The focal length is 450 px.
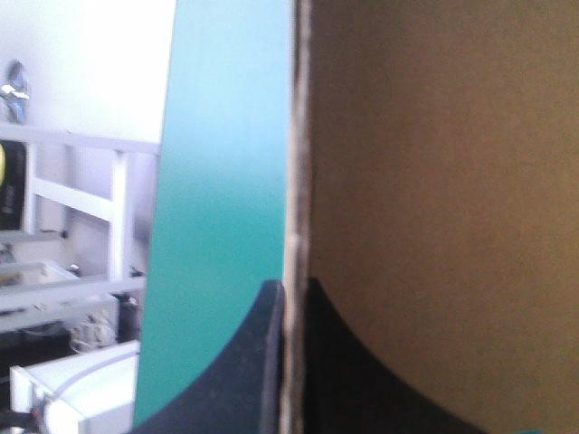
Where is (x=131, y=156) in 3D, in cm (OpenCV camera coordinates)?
(-46.0, -11.3, 134.0)

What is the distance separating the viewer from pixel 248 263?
402 mm

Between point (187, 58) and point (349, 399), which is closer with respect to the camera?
point (349, 399)

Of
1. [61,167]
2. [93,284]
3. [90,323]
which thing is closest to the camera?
[93,284]

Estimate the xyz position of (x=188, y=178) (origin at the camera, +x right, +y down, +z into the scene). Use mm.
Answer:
(-101, -17, 464)

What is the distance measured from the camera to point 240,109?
0.410 metres

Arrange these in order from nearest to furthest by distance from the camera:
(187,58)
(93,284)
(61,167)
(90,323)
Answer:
(187,58)
(93,284)
(90,323)
(61,167)

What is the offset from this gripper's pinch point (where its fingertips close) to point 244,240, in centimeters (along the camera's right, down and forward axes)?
(-3.9, 1.1, 28.6)

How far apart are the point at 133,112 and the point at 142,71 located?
0.179 metres

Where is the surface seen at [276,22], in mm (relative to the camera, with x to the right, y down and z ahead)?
(-8, -146, 379)

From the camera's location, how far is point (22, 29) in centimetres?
274.2

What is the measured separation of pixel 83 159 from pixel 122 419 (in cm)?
149.1

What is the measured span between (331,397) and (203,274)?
15.56 inches

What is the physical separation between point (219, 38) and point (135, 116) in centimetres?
162.7

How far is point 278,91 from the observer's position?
0.378 meters

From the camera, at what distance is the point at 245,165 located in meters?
0.406

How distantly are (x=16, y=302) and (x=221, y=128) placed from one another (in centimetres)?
85.2

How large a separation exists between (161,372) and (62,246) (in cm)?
216.1

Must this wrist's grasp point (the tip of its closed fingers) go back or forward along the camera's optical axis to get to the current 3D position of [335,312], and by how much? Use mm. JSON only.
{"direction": "back", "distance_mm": 23}

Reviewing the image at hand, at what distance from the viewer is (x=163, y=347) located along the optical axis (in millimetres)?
496

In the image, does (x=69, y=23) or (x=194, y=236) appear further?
(x=69, y=23)

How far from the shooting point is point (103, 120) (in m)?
2.111

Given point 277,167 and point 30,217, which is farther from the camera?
point 30,217

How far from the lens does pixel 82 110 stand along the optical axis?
7.345 ft

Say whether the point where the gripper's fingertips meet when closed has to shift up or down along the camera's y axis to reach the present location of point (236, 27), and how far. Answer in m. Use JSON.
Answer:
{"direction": "up", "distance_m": 0.185}

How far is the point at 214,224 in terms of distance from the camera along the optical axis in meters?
0.434

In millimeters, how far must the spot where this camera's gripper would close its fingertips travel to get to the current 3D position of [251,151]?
290
